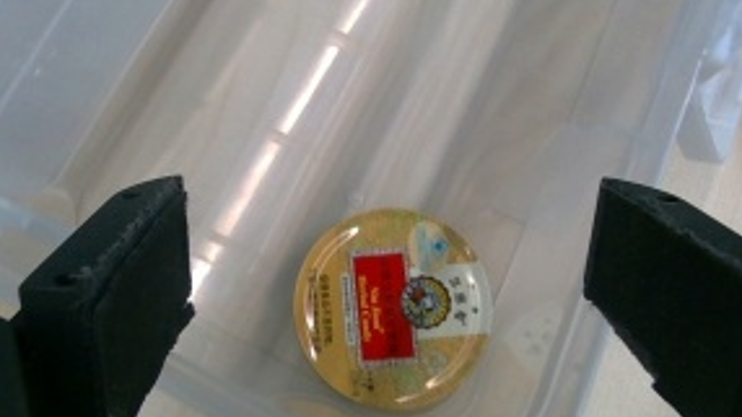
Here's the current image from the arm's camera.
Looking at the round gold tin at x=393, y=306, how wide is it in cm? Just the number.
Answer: 6.9
